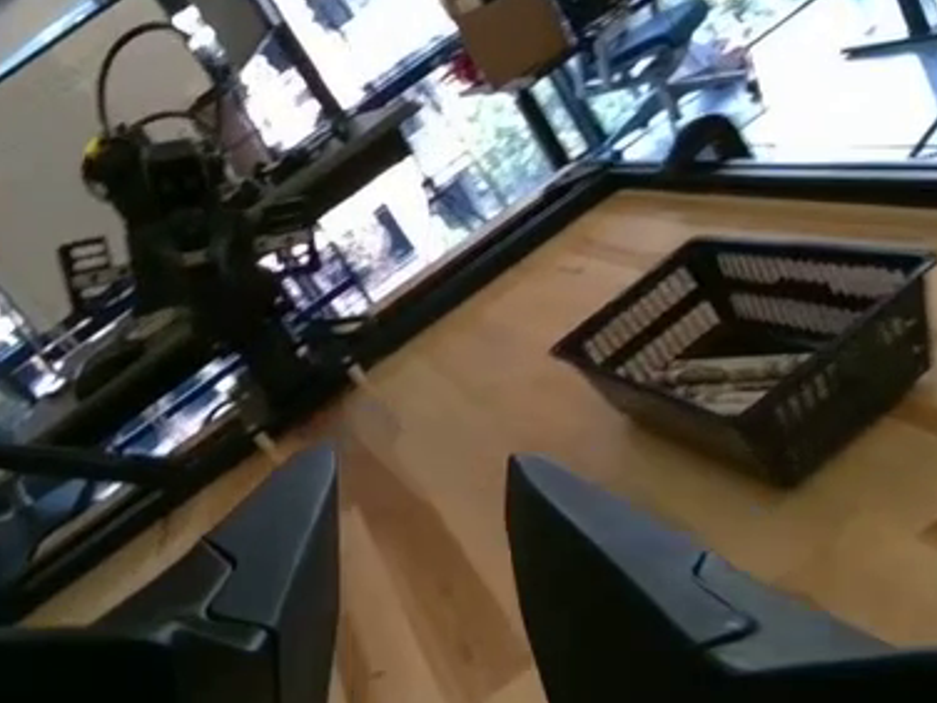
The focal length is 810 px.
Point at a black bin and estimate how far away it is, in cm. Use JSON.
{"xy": [791, 295], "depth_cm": 40.2}
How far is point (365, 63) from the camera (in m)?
3.51
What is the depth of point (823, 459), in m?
0.33
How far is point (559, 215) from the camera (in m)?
0.78
